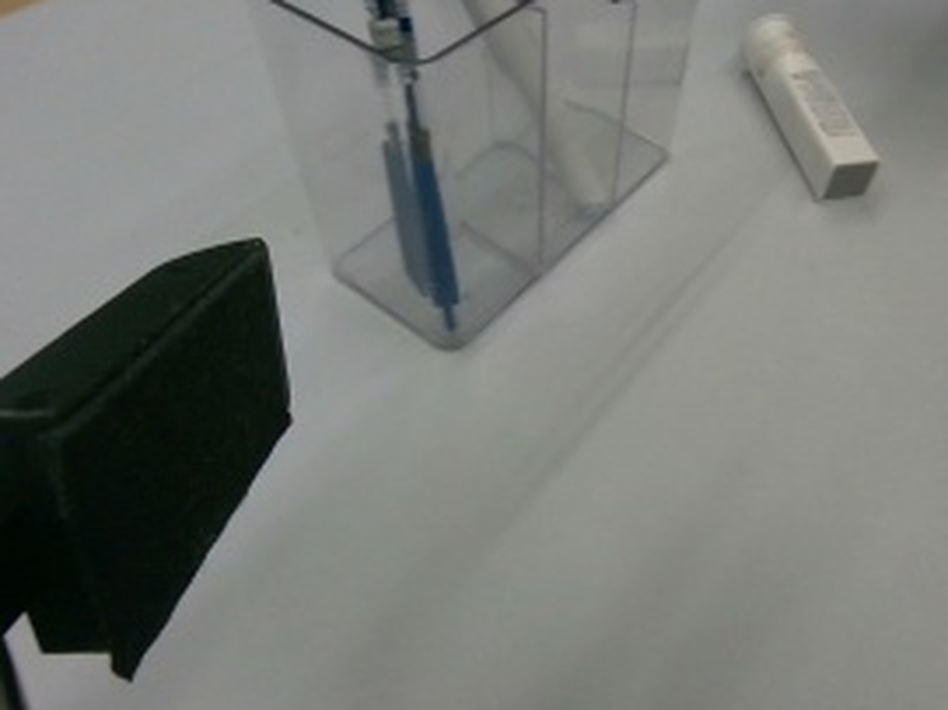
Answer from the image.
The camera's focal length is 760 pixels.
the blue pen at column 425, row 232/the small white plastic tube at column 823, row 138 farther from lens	small white plastic tube
